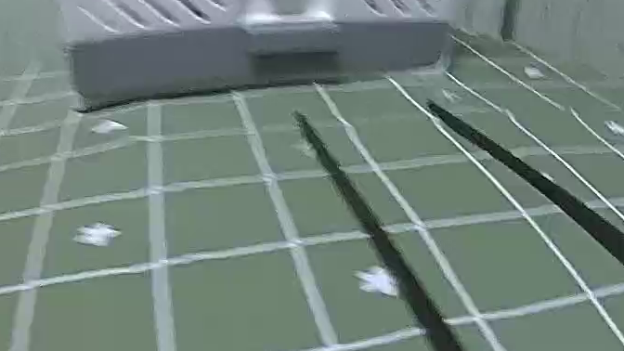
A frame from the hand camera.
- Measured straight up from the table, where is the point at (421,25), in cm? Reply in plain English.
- Its height is 3.6 cm.
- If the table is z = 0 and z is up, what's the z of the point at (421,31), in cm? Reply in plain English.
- It's 3.2 cm up.
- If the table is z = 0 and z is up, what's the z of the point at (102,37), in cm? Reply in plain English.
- It's 4.2 cm up.
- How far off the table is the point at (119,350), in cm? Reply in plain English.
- It's 0.0 cm up.
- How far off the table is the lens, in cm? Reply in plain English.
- The camera is at 12.4 cm.
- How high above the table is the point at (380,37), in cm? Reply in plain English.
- Its height is 2.9 cm.
